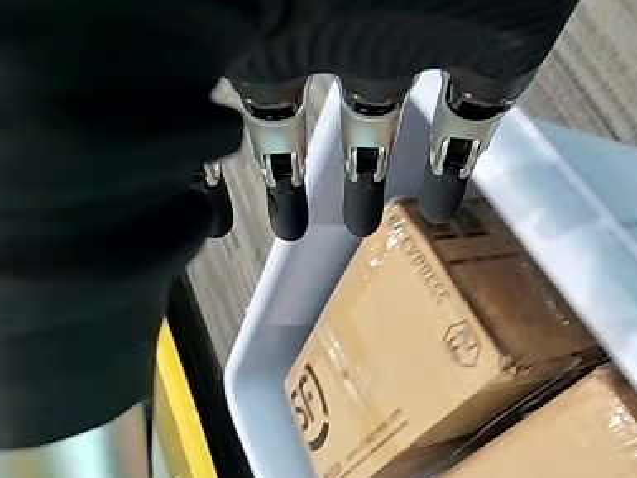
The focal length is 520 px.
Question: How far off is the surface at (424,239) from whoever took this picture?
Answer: 30 cm

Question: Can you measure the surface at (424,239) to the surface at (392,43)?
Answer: 22 cm

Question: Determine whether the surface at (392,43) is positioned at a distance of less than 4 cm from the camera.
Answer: No

